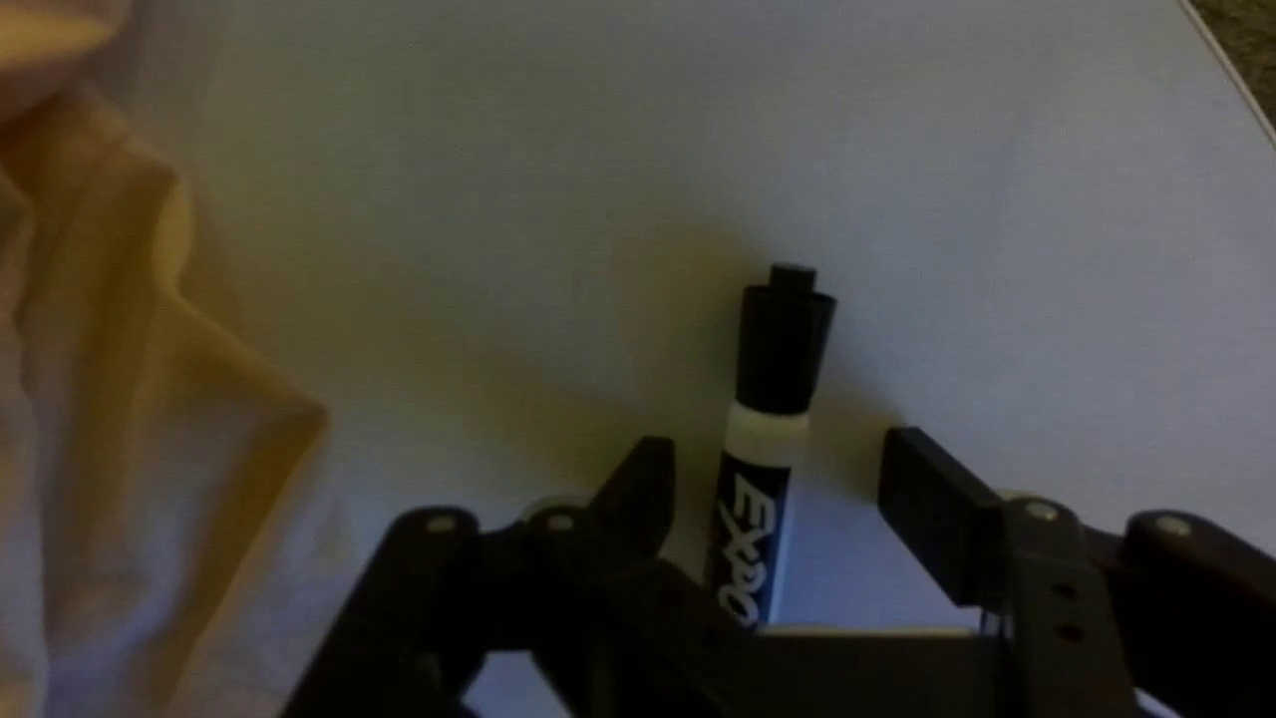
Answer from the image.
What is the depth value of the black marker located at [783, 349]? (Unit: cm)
Depth: 13.9 cm.
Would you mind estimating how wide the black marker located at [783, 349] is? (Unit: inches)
0.6 in or so.
